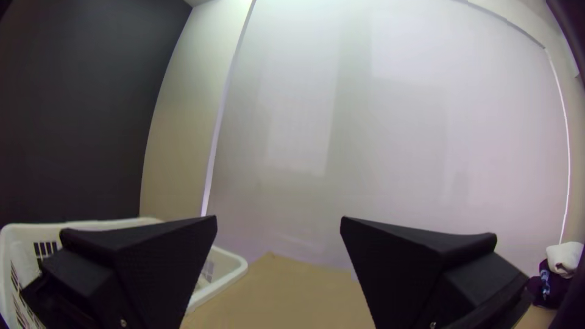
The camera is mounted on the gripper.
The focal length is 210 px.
1. How far is point (x=211, y=172) from where the picture was taken? Give it in mm. A rough figure will do. Return JSON.
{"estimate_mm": 863}
2. How far is point (x=307, y=203) from where the picture was taken? Give it in mm. A rough figure will do. Return JSON.
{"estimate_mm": 693}
3. How far is point (x=152, y=75) from where the picture was taken? Give it in mm. A rough figure will do. Return JSON.
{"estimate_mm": 1035}
4. How far is point (x=391, y=241) from where the picture was taken? Give it in mm. A rough figure will do. Return JSON.
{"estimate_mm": 64}
5. How far is point (x=255, y=102) from where the picture was taken? Give it in mm. A rough figure will do. Return JSON.
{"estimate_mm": 815}
6. How far is point (x=186, y=199) from where the picture was taken? Give it in mm. A rough figure will do. Return JSON.
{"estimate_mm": 908}
7. How far does point (x=187, y=289) lie from the point of view of this shot? Give it in mm. A rough figure will do. Return JSON.
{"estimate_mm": 71}
8. Work out how far point (x=391, y=241) is from point (x=211, y=172). Give it in mm. A rough figure will do. Return JSON.
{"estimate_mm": 861}
